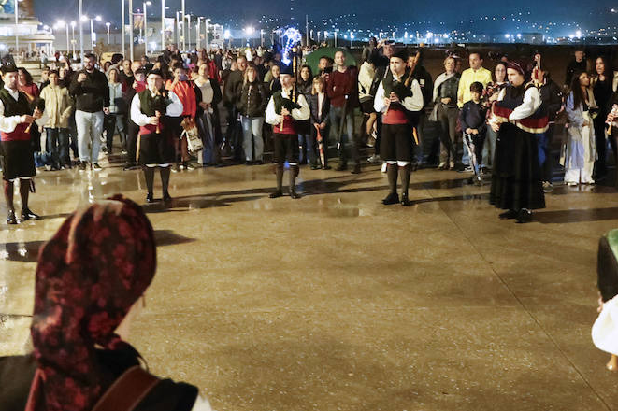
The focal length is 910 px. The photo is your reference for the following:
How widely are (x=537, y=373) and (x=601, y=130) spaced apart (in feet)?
29.8

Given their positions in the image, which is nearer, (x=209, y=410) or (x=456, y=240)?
(x=209, y=410)

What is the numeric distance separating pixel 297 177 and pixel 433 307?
6509 mm

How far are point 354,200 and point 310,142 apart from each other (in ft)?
13.1

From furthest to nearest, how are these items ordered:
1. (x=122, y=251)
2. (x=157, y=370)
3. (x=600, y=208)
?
(x=600, y=208)
(x=157, y=370)
(x=122, y=251)

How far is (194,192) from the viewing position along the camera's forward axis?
43.6 ft

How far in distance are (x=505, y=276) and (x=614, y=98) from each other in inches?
109

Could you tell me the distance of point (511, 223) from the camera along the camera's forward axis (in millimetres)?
10428

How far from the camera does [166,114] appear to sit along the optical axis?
39.7 feet

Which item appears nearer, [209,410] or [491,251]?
[209,410]

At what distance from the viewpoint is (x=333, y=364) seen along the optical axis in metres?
5.99

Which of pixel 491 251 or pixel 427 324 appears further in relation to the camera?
pixel 491 251

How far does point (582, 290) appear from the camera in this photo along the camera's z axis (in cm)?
760

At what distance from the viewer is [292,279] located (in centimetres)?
817

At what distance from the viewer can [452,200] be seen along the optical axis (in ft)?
39.5

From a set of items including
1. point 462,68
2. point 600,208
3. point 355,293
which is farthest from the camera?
point 462,68

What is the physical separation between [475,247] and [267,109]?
15.0 feet

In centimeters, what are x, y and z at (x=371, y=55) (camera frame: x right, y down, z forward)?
(125, -297, 1800)

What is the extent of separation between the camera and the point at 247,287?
7.97 m

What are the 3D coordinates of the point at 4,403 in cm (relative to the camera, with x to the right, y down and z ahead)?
(-61, 40, 189)

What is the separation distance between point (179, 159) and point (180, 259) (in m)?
7.10

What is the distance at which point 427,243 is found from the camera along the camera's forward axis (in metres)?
9.47

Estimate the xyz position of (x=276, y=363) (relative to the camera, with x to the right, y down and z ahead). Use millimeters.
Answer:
(-209, 1043, 6032)
